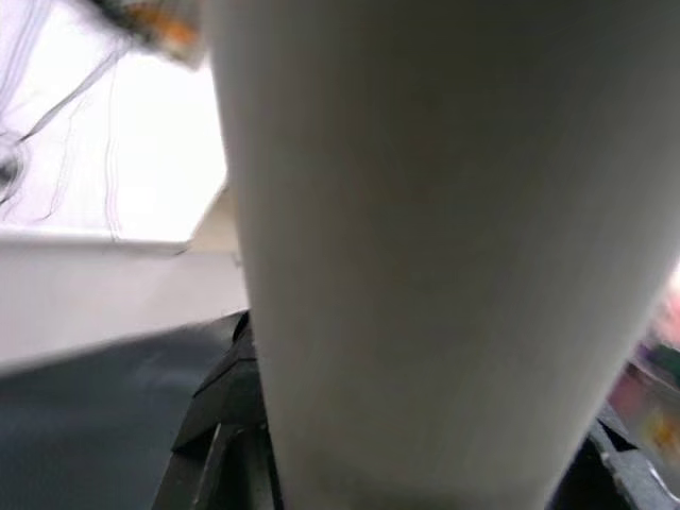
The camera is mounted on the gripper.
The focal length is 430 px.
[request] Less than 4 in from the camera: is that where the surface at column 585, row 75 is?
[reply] yes
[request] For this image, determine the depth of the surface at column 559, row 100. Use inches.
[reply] 1.8 in
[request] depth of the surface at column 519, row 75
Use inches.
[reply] 1.7 in
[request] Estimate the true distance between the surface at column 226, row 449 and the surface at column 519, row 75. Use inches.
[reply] 2.5 in
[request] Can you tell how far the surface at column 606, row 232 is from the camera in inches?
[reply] 2.0 in
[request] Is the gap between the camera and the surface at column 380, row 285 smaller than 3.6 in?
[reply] yes
